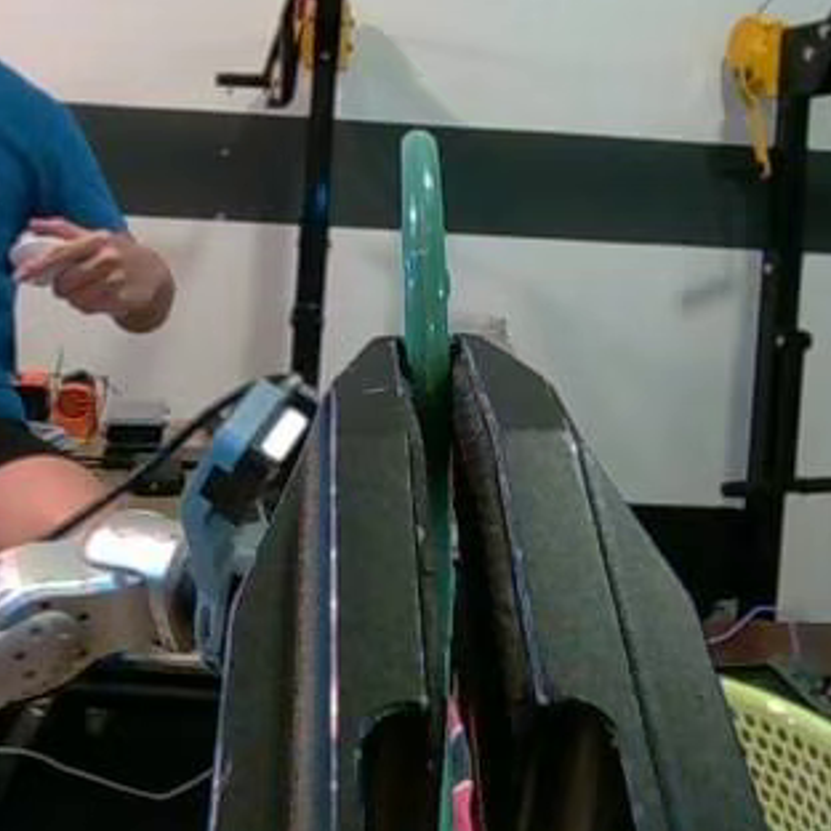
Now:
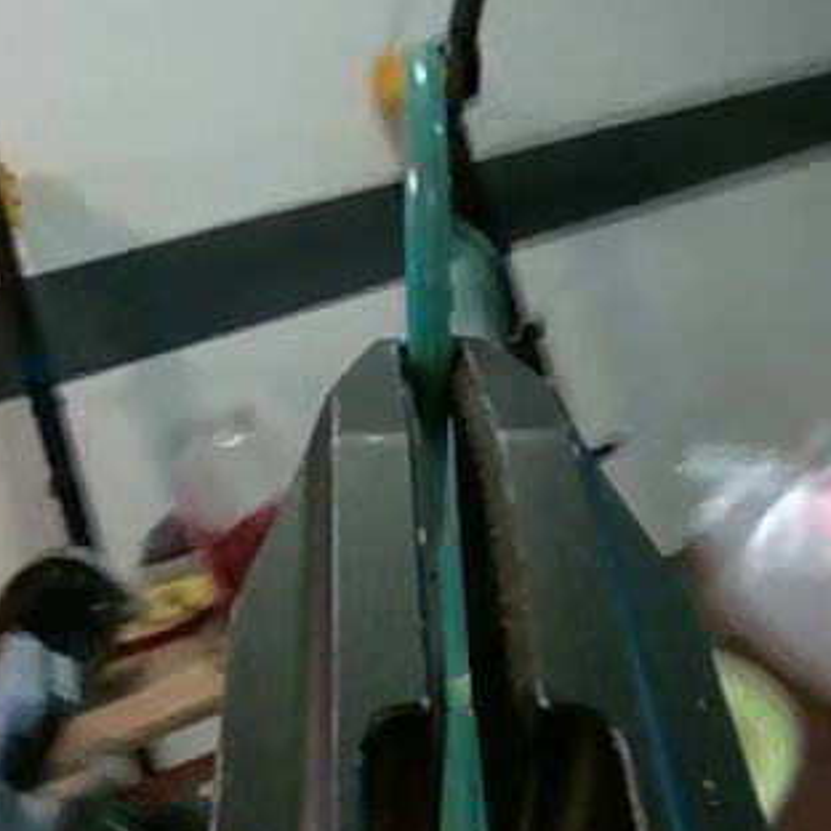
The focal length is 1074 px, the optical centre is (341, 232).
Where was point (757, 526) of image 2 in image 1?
out of view
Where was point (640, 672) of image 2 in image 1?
on the gripper
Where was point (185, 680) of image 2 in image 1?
hidden
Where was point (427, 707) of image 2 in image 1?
on the gripper
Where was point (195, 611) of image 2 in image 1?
hidden
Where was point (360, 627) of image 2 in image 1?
on the gripper
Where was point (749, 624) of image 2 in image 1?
out of view
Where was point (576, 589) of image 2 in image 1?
on the gripper
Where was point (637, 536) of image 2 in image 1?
on the gripper
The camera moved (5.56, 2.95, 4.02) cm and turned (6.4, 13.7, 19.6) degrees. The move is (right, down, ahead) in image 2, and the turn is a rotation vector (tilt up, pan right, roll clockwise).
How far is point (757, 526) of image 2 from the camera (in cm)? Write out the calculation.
In image 1: out of view, so can't triangulate
Depth by eye ≈ 81.9 cm
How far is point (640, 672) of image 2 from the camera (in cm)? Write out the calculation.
In image 1: it moves with the camera, so can't triangulate
Depth by eye ≈ 6.8 cm
